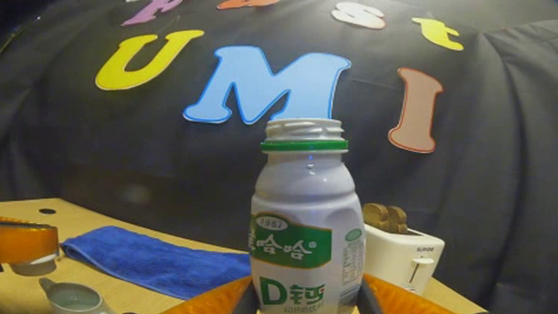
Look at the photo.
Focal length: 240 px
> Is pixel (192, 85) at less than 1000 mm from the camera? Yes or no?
Yes.
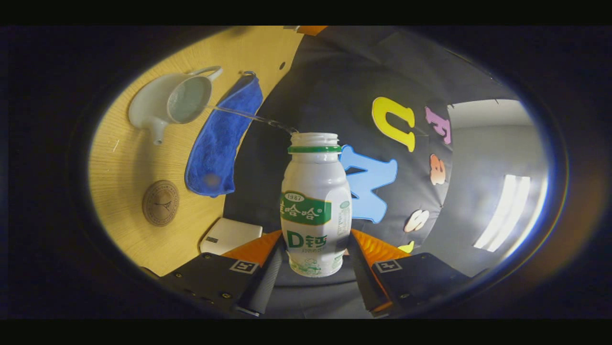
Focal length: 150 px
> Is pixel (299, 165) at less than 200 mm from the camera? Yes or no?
Yes.
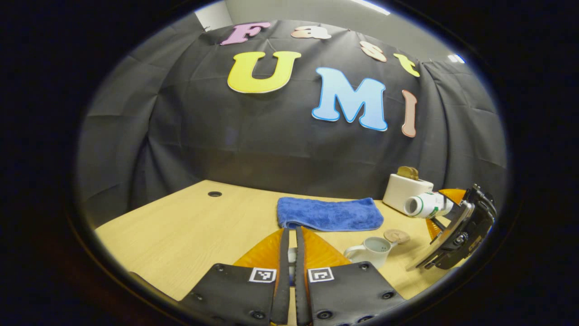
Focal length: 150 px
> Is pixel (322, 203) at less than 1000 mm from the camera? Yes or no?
Yes.
